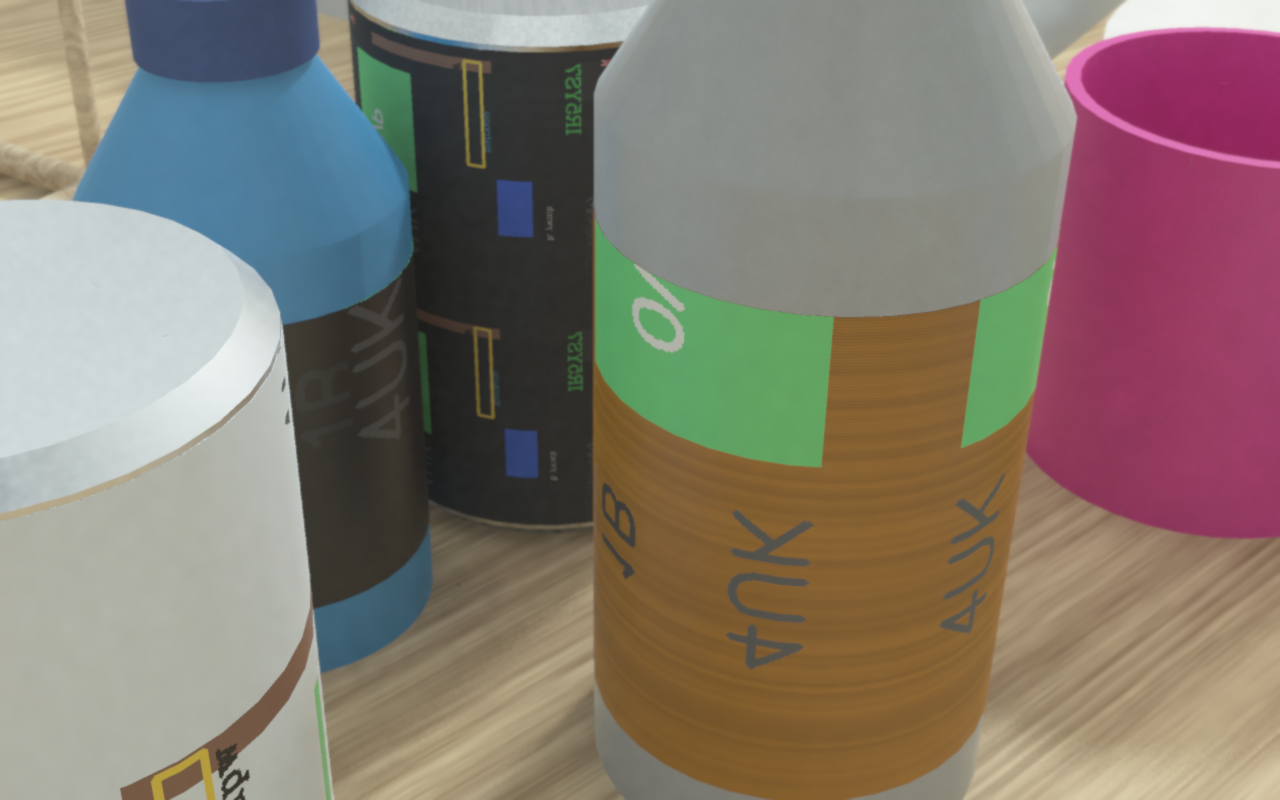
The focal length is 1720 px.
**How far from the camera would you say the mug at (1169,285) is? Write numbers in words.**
thirty-three centimetres

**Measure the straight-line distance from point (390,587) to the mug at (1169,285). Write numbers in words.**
sixteen centimetres

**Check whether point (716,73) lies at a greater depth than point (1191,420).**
no

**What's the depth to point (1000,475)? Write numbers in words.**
twenty-five centimetres

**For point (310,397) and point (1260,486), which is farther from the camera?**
point (1260,486)

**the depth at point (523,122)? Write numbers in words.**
thirty centimetres

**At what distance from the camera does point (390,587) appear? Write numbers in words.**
thirty-two centimetres

